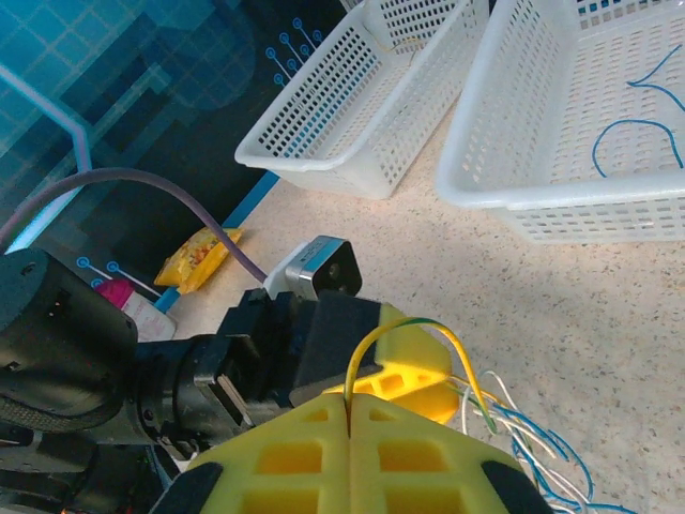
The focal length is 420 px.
**Give the depth of pixel x=667, y=76 relative to the camera.
(A) 209 mm
(B) 363 mm**
(B) 363 mm

**Tell me the distance from the viewpoint to pixel x=401, y=196.
(A) 1039 mm
(B) 493 mm**
(B) 493 mm

**Report the depth value at pixel x=392, y=369.
(A) 167 mm
(B) 106 mm**
(A) 167 mm

**depth from camera for pixel x=163, y=223
(A) 1325 mm
(B) 199 mm
(C) 705 mm
(D) 375 mm**
(C) 705 mm

**Of pixel x=197, y=257 and pixel x=270, y=41, which lies nearer to the camera?
(A) pixel x=197, y=257
(B) pixel x=270, y=41**
(A) pixel x=197, y=257

